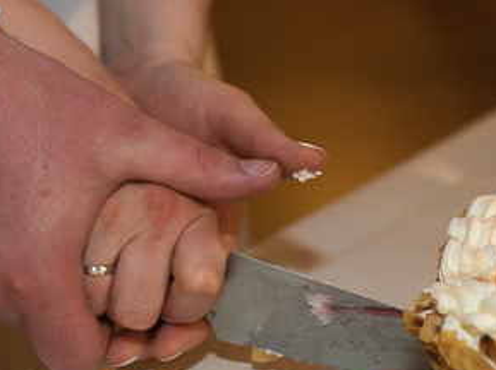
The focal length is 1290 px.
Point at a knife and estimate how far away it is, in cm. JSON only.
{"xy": [316, 324], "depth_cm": 50.2}
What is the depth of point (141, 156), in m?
0.49
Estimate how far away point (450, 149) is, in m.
0.68
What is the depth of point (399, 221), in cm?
62.2
